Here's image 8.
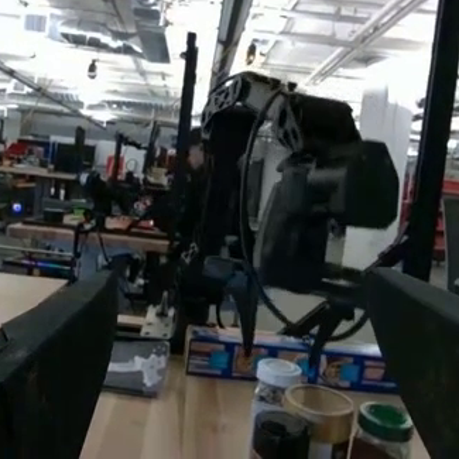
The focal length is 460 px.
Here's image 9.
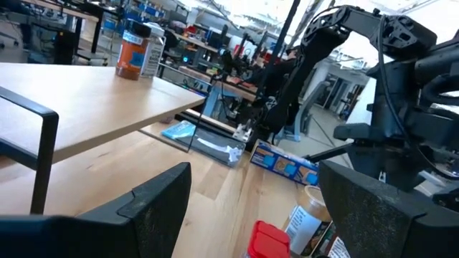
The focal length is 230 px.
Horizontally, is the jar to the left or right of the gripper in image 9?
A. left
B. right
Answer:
A.
